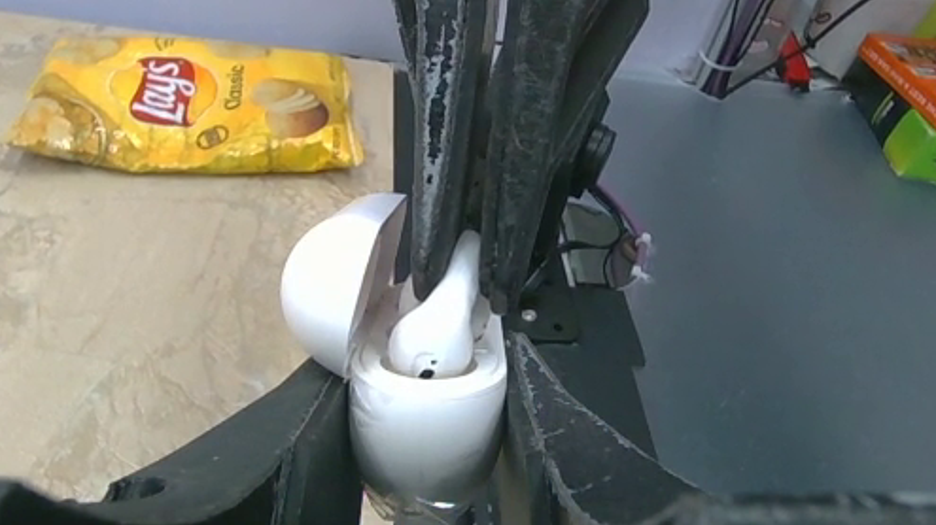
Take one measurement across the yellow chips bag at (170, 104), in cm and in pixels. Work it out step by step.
True size ≈ 22.7 cm
Edges: (30, 101), (349, 109)
Size in the image = sqrt((349 - 30)^2 + (109 - 101)^2) = 319 px
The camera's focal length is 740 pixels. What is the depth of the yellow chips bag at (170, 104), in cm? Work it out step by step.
Distance from the camera = focal length * true size / size in the image = 740 * 22.7 / 319 = 52.7 cm
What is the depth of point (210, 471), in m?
0.08
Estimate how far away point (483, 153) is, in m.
0.11
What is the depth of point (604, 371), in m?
0.47
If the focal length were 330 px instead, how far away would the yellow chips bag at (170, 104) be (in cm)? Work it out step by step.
Distance from the camera = focal length * true size / size in the image = 330 * 22.7 / 319 = 23.5 cm
